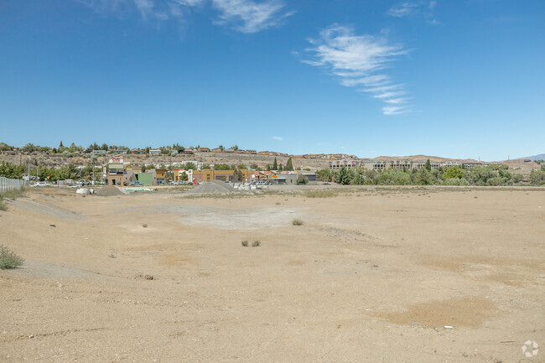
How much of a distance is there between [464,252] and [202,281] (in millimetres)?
11415

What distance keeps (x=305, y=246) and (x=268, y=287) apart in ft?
24.7

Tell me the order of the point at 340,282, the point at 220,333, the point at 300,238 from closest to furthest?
the point at 220,333 < the point at 340,282 < the point at 300,238

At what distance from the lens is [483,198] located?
5219cm

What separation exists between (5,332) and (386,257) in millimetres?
12614

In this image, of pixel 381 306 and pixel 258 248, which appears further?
pixel 258 248

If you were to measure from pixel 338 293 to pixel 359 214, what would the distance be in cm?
2422

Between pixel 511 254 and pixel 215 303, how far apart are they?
1302 centimetres

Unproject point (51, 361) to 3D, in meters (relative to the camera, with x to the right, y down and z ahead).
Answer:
(-3.03, 2.47, 4.86)

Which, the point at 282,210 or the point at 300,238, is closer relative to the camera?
the point at 300,238

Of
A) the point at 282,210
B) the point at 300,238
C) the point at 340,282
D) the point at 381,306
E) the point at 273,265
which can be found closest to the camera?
the point at 381,306

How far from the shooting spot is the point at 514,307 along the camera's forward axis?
8.49 meters

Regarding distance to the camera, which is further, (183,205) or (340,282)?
(183,205)

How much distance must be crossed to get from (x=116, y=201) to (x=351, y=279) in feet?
153

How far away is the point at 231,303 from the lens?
28.4 feet

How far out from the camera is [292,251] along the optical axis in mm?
15859

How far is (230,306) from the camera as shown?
8.37m

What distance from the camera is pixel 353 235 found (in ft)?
67.7

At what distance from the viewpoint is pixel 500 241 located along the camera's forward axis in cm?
1784

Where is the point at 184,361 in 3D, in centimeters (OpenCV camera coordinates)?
(-134, 272, 536)

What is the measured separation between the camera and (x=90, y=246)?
1619cm

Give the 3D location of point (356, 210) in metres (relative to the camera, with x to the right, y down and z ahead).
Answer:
(8.78, 2.97, 36.97)

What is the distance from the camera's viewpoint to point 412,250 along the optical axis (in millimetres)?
16125
